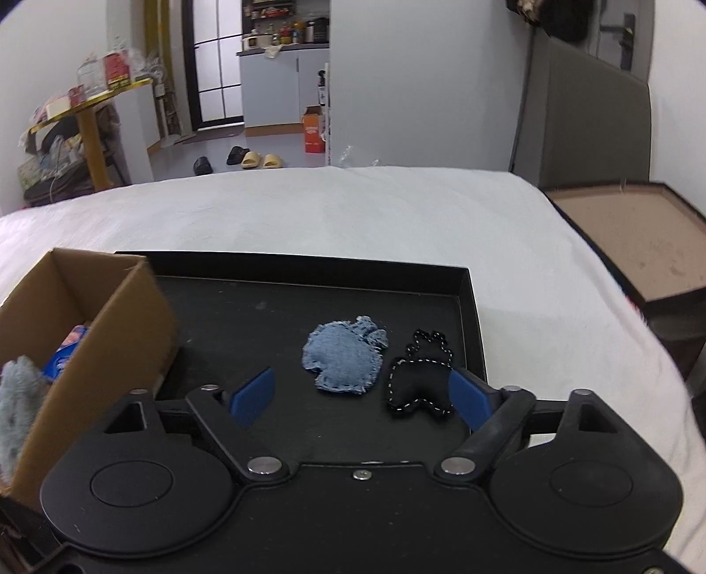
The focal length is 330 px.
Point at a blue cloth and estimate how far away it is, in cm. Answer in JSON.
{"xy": [344, 351], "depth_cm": 24.3}
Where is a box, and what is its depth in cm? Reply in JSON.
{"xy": [126, 351], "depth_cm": 17.9}
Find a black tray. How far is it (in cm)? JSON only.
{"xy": [248, 311], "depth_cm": 29.8}
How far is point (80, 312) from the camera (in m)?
0.26
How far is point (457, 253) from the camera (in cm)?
38.7
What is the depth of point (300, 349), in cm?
26.7
